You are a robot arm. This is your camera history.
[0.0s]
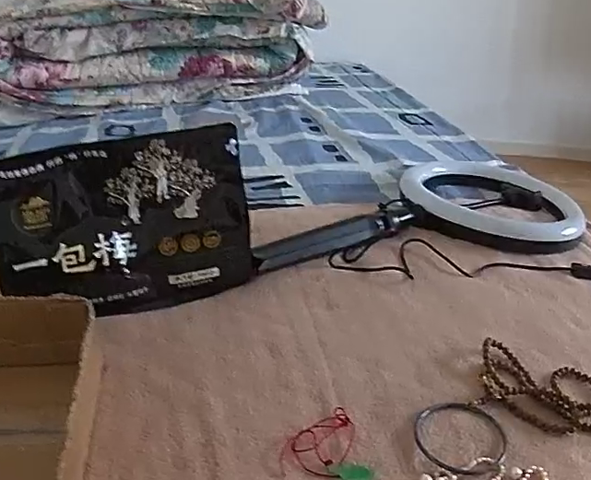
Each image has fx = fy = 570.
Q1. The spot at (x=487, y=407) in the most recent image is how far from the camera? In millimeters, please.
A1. The spot at (x=487, y=407) in the most recent image sits about 401 mm away.

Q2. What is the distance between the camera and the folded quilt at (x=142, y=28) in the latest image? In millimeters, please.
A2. It's roughly 1099 mm from the lens.

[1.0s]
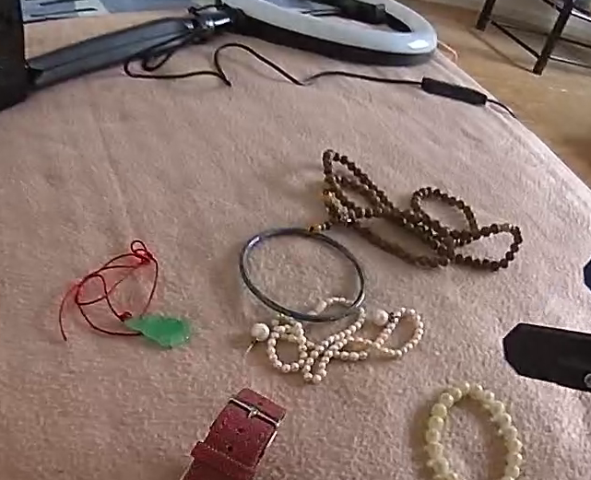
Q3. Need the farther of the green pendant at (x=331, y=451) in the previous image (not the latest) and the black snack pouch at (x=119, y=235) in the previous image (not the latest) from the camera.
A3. The black snack pouch is the farther one.

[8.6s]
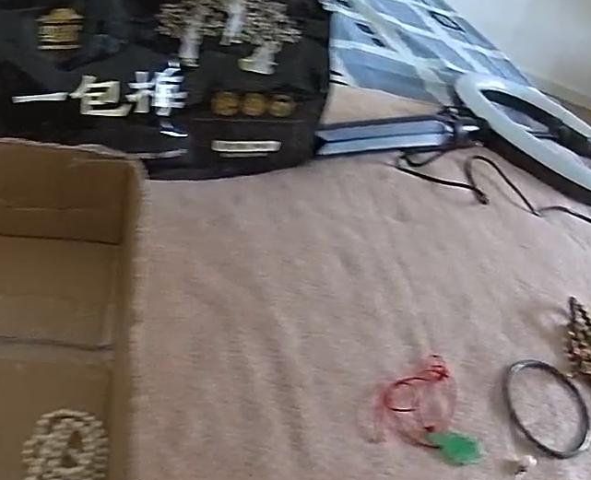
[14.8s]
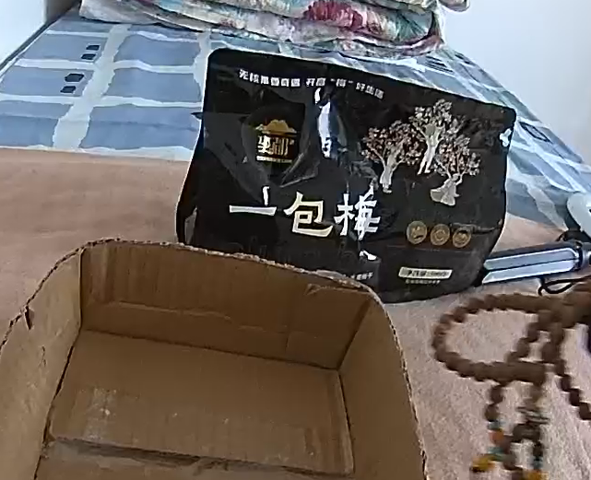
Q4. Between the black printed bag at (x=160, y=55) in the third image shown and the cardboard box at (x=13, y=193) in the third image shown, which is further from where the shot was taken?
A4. That would be the black printed bag.

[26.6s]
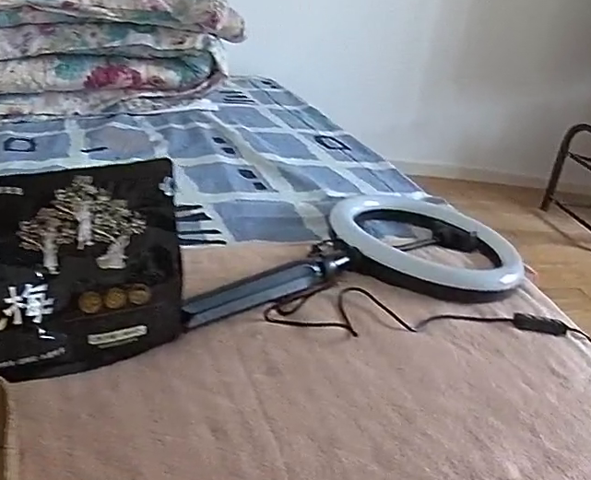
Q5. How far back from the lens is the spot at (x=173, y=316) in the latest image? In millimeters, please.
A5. Maybe 452 mm.

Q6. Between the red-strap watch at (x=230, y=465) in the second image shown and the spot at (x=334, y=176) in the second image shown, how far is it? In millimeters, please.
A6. Best guess: 244 mm.

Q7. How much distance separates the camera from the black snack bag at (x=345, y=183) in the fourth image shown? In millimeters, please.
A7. Roughly 376 mm from the viewpoint.

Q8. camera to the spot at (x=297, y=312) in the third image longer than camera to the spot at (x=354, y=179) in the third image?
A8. no

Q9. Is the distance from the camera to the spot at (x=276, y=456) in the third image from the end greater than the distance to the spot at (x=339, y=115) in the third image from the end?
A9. no

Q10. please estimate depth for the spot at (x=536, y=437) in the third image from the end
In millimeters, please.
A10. Approximately 303 mm.

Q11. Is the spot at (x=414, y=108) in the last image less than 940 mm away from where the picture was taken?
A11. no

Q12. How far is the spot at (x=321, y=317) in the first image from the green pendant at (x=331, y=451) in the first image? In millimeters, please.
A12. Around 157 mm, point to point.

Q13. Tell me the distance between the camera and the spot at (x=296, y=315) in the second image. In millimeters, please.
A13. Looks like 283 mm.

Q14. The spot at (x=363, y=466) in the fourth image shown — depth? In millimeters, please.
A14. Estimated at 261 mm.

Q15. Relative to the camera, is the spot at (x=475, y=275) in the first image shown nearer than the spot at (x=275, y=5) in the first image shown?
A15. yes

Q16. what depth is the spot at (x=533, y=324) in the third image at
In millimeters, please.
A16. Maybe 379 mm.

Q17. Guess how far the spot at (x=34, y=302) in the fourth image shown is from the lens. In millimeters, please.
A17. Approximately 234 mm.

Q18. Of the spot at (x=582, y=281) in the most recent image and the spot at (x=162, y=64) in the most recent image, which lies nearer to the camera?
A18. I'd say the spot at (x=162, y=64) in the most recent image.

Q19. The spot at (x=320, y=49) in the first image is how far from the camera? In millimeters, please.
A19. About 1682 mm from the camera.

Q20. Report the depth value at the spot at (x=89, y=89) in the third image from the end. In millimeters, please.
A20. Estimated at 335 mm.

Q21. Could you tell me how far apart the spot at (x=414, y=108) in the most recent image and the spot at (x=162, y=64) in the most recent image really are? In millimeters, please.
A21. That's roughly 1062 mm.

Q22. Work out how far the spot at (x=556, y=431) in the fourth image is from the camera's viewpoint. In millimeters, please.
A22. The depth is 341 mm.

